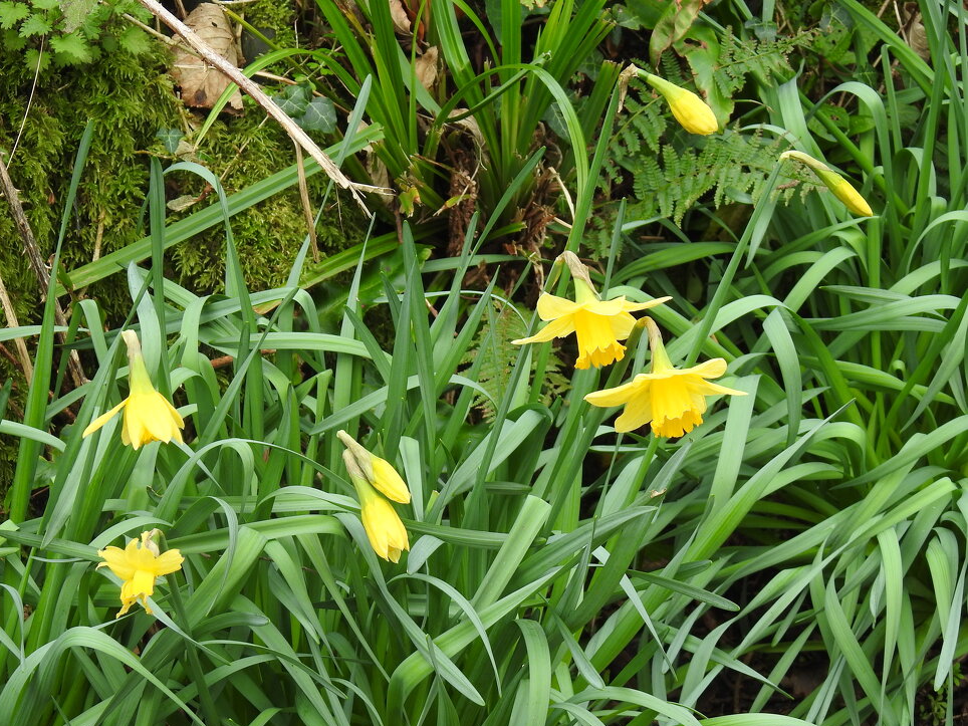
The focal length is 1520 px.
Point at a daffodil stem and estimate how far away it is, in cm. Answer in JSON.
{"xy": [732, 267], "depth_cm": 68.2}
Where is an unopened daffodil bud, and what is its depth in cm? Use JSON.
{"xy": [378, 514], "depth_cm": 61.7}
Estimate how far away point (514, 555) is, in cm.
68.7
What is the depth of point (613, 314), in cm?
61.5
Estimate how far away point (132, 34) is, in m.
0.928
